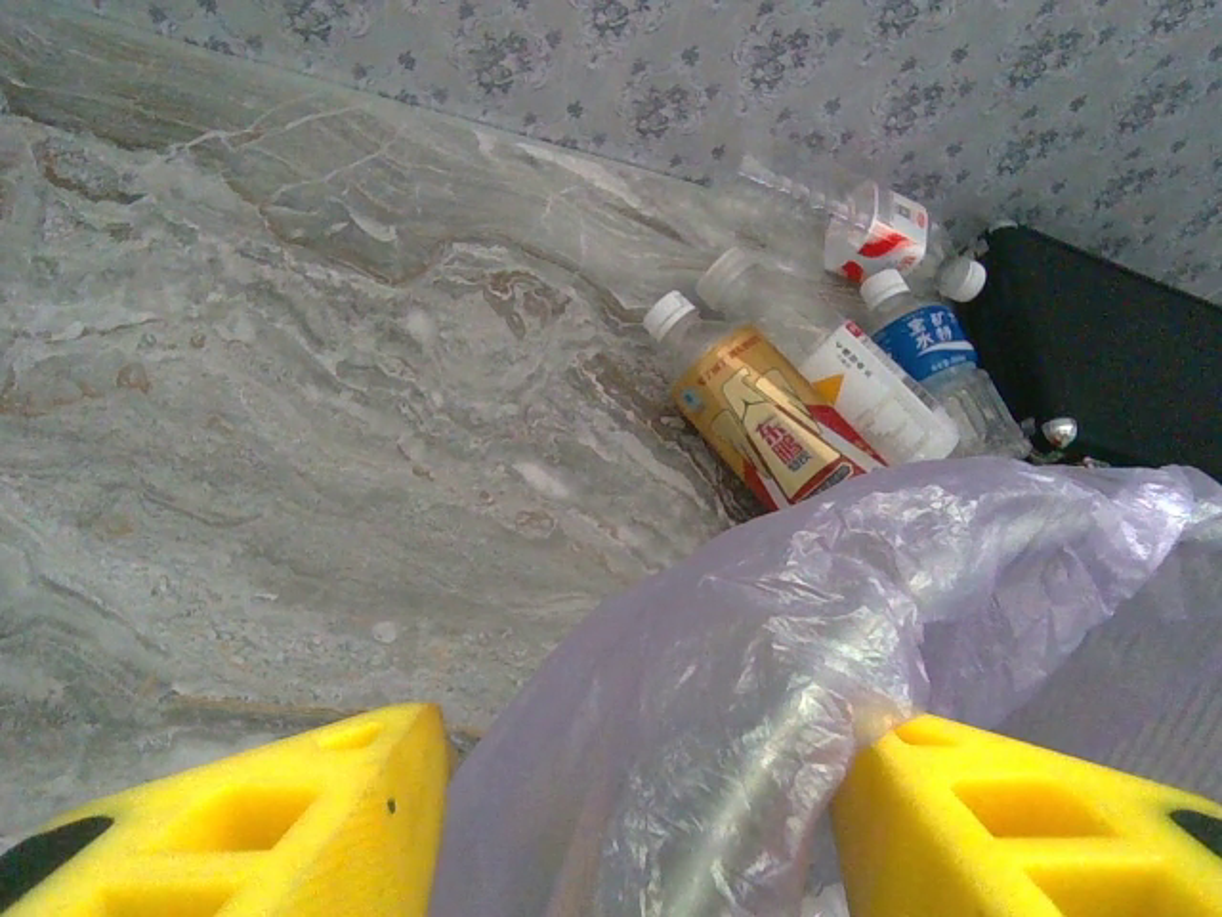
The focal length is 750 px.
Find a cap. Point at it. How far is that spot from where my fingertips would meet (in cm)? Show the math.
Where the fingertips would meet: at (630, 741), depth: about 9.3 cm
Cap: at (673, 306), depth: about 44.0 cm
Ahead = object depth - fingertip depth = 44.0 - 9.3 = 34.7 cm
Right of the fingertips: about 3.0 cm
Down from the fingertips: about -12.5 cm
Distance = sqrt(ahead^2 + right^2 + down^2) = sqrt(34.7^2 + 3.0^2 + (-12.5)^2) = 37.0 cm
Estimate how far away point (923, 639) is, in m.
0.10
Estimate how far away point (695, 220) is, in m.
0.55
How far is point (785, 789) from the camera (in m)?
0.07
